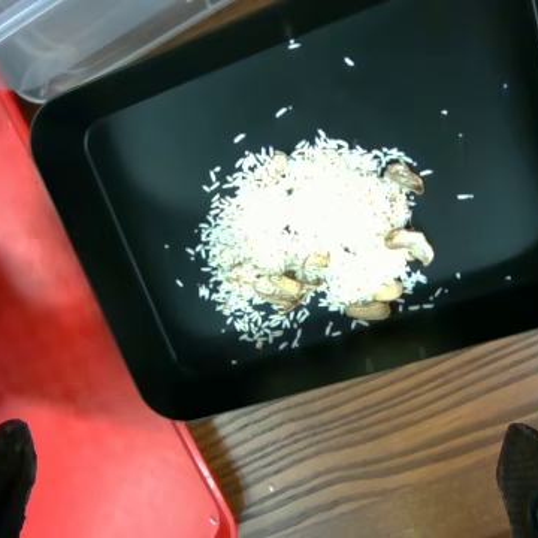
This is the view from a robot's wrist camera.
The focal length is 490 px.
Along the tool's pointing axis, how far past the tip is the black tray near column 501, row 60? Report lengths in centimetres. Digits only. 19.5
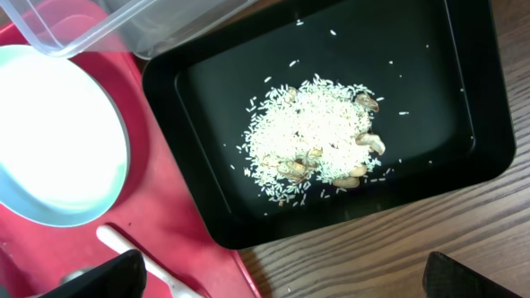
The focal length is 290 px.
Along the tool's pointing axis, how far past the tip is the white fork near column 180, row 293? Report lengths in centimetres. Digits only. 17.0
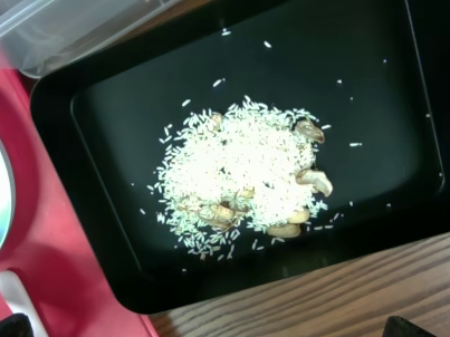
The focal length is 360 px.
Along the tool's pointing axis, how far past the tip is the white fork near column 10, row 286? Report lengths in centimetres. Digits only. 18.6
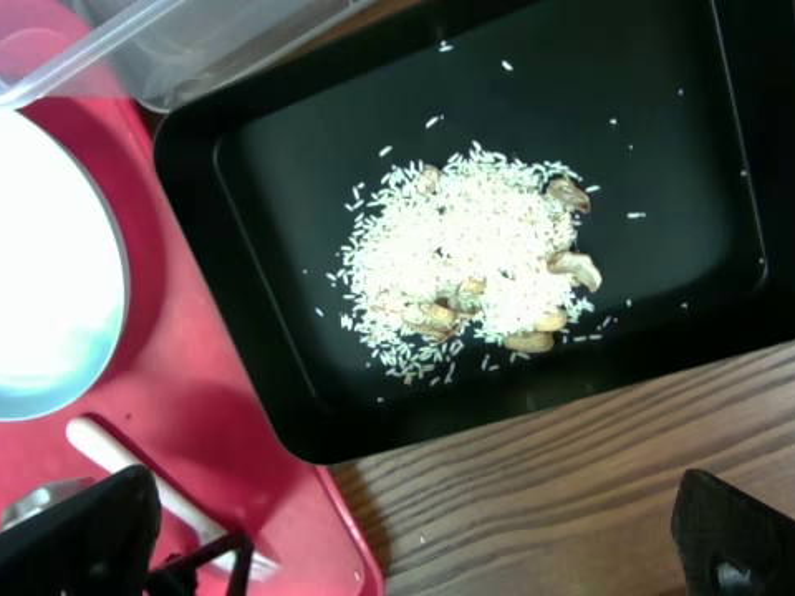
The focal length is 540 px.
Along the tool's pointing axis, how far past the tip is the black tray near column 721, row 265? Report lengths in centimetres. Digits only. 17.7
